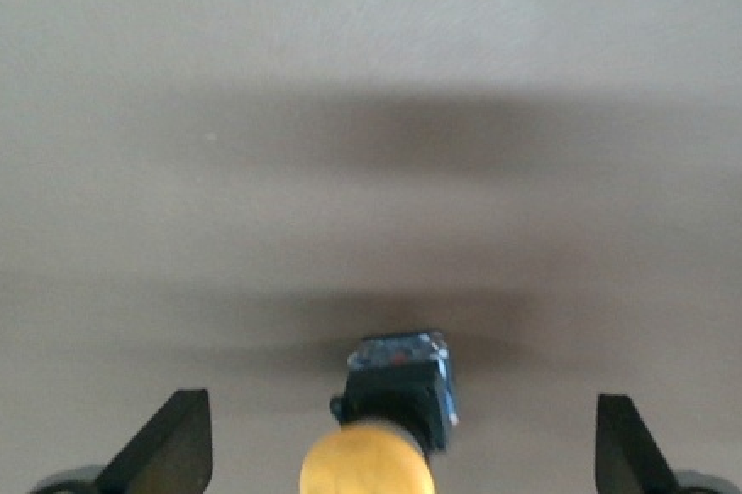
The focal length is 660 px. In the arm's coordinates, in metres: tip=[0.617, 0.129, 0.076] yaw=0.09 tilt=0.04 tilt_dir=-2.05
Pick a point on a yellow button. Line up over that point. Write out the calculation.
Yellow button: pixel (375, 476)
Going straight down, the gripper lands at: (427, 298)
Gap right in the picture ≈ -0.011 m
Gap up in the picture ≈ -0.023 m
Picture right, in the arm's axes = (cos(yaw), sin(yaw)) = (cos(0.09), sin(0.09)) = (0.996, 0.090)
Picture up, in the arm's axes = (-sin(yaw), cos(yaw)) = (-0.090, 0.996)
Move = gap right × picture right + gap up × picture up = -0.011 × (0.996, 0.090) + (-0.023) × (-0.090, 0.996) = (-0.009, -0.024) m
New position = tip + move = (0.617, 0.129) + (-0.009, -0.024) = (0.608, 0.105) m
Length of the move = √((-0.009)² + (-0.024)²) = 0.026 m
Already lined up (within 0.02 m)? 0.026 ≥ 0.02, so no
